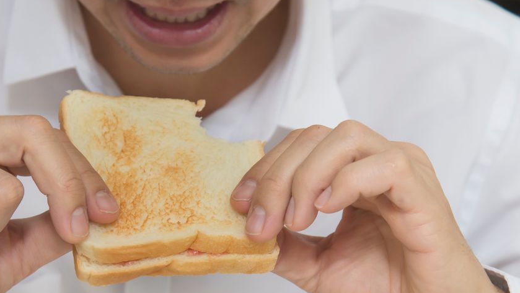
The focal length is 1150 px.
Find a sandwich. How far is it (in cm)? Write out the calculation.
Pixel: (162, 190)
Endpoints: (82, 90), (225, 272)
Apparent span = sqrt((225 - 82)^2 + (272 - 90)^2) = 231 px
Actual span ≈ 13.6 cm
Depth = focal length * actual span / apparent span = 1150 * 13.6 / 231 = 67.7 cm
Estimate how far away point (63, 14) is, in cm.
77.7
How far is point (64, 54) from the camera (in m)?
0.771
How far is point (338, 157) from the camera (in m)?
0.581
